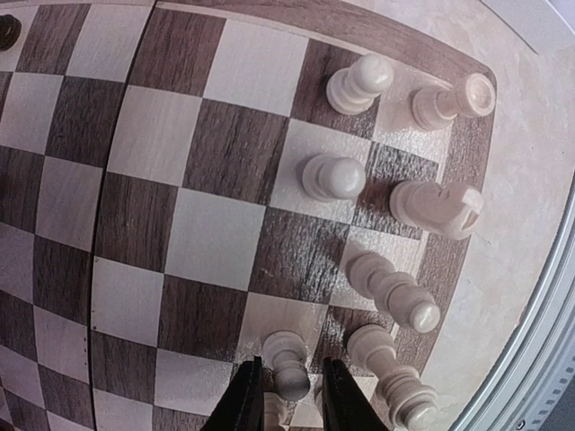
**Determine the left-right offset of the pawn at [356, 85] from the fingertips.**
18 mm right

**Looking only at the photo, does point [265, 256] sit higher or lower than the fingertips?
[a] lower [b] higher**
b

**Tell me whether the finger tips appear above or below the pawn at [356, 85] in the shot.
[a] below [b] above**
a

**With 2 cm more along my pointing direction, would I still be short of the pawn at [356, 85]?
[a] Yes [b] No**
a

